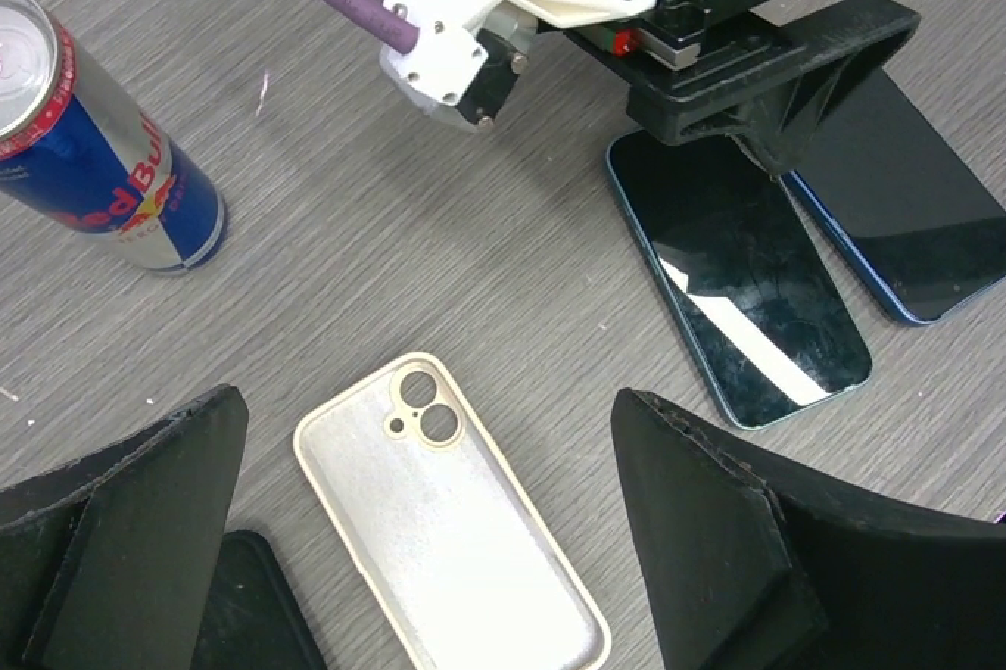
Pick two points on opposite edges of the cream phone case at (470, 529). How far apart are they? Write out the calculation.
Physical size ≈ 7.7 cm
Edge pixels: (372, 592), (526, 495)
Apparent size = √((526 − 372)² + (592 − 495)²) = 182 px
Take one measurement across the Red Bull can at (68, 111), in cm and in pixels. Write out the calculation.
Physical size ≈ 4.9 cm
Edge pixels: (17, 198), (96, 64)
Apparent size = √((96 − 17)² + (198 − 64)²) = 156 px
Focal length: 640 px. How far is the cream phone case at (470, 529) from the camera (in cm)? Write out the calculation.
Distance from the camera = focal length × physical size ÷ apparent size = 640 × 7.7 ÷ 182 = 27.1 cm
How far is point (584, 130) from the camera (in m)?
0.31
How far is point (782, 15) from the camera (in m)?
0.32
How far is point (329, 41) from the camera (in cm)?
32.4
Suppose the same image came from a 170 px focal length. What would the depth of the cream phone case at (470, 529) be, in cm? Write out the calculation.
Distance from the camera = focal length × physical size ÷ apparent size = 170 × 7.7 ÷ 182 = 7.2 cm
